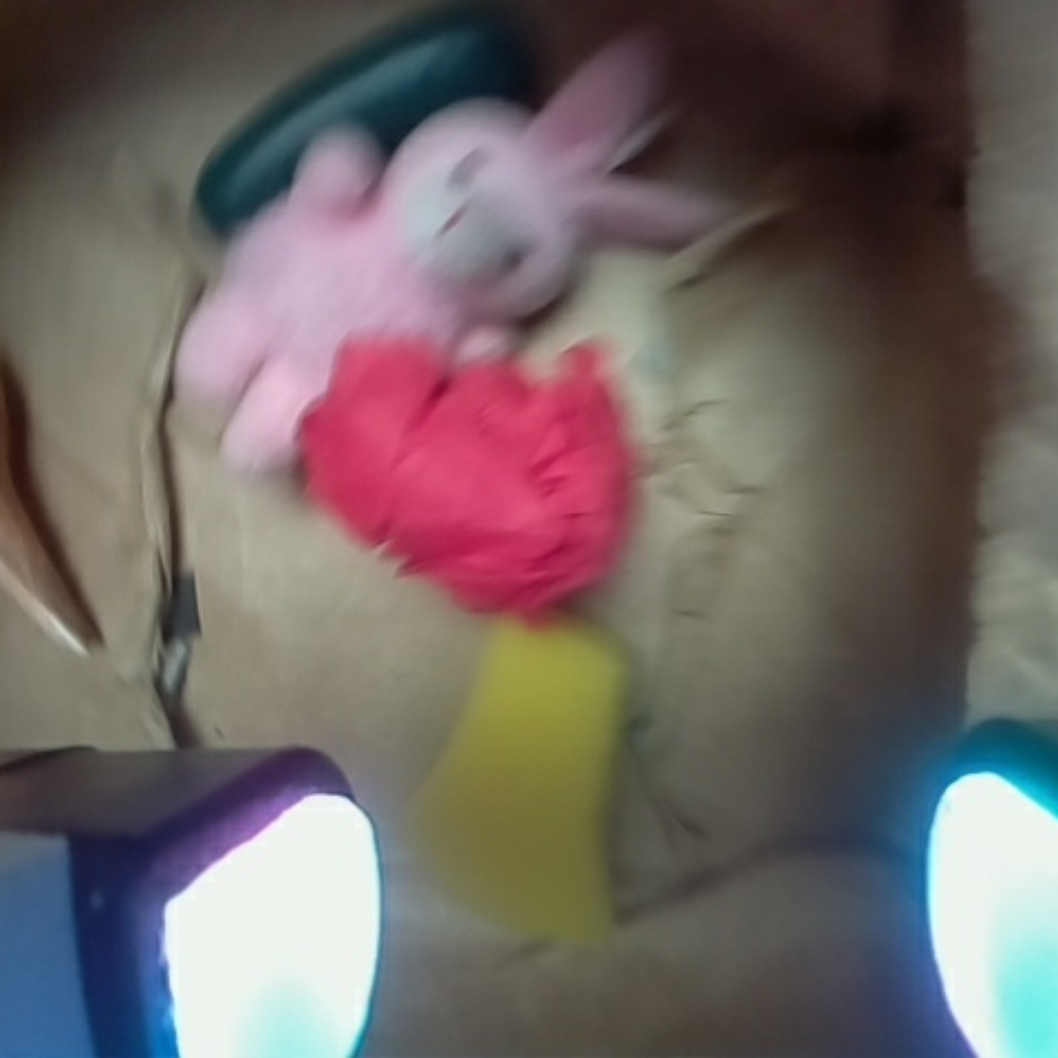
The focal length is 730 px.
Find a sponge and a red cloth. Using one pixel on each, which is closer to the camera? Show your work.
Sponge: pixel (510, 814), depth ≈ 12.9 cm
Red cloth: pixel (486, 474), depth ≈ 10.7 cm
Compare the depths: 10.7 < 12.9
Closer to the camera: red cloth
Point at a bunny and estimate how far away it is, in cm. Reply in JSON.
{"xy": [446, 243], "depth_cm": 11.8}
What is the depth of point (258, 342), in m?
0.122
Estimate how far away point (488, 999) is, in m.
0.154
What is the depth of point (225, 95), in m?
0.141
